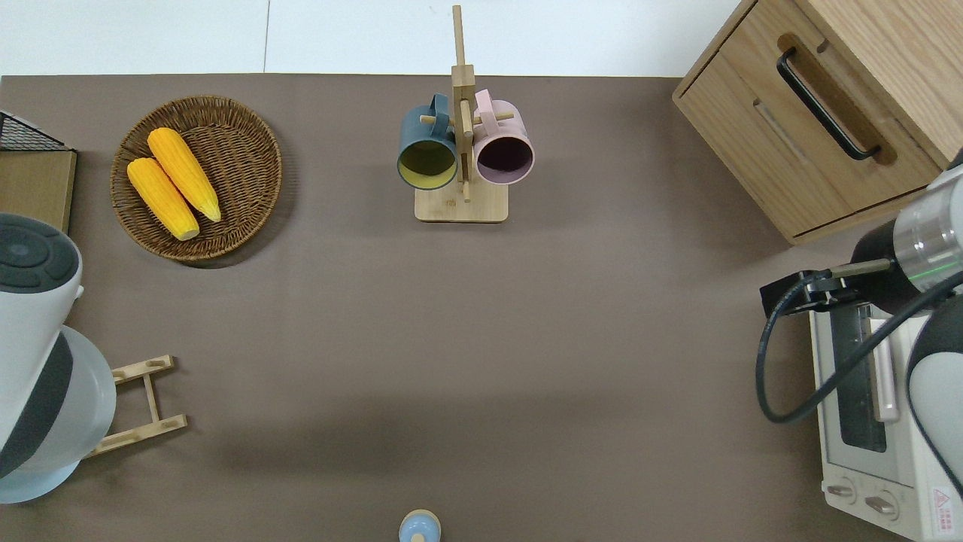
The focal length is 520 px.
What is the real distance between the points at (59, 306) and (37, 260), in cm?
3.4
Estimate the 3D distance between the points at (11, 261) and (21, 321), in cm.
3.9
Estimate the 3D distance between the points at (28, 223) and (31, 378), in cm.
10.6
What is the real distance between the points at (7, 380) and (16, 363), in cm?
1.1
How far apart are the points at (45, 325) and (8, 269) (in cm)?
4.3
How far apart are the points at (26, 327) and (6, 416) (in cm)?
5.6
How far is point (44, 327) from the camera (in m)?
0.35
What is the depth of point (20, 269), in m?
0.34
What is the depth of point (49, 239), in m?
0.36
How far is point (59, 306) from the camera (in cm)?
35.8
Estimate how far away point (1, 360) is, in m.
0.33
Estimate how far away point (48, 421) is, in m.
0.35
